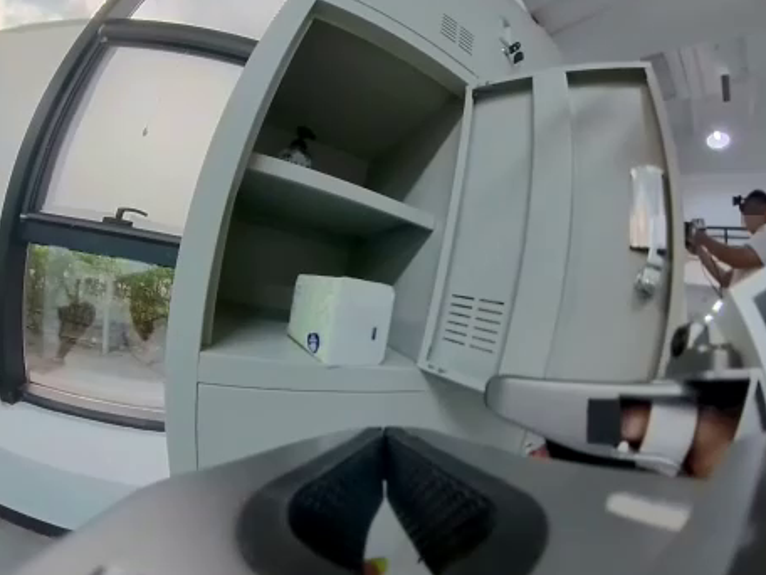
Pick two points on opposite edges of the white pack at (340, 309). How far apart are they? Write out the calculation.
True span ≈ 8.8 cm
Endpoints: (332, 365), (346, 278)
Span in pixels = √((346 - 332)² + (365 - 278)²) = 88 px
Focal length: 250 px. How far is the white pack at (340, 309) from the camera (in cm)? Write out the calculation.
Distance = focal length × true span / span in pixels = 250 × 8.8 / 88 = 25.0 cm
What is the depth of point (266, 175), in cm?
25.4
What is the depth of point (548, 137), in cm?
22.4
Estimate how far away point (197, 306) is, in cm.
19.0
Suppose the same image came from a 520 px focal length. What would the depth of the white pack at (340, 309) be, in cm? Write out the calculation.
Distance = focal length × true span / span in pixels = 520 × 8.8 / 88 = 52.0 cm
